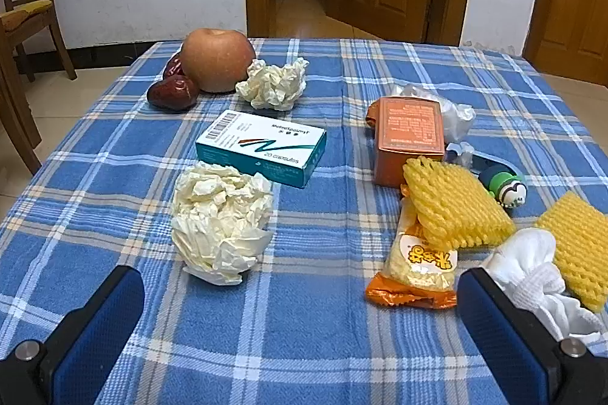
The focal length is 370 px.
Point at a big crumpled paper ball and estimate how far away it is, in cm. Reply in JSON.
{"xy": [222, 222], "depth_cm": 19.3}
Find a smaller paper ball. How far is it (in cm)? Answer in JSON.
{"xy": [273, 84], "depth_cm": 31.5}
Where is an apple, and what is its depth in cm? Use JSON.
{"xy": [217, 59], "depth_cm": 33.7}
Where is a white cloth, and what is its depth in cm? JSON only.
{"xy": [533, 283], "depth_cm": 15.3}
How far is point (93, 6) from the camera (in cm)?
152.4
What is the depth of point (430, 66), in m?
0.429
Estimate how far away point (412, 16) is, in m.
1.796
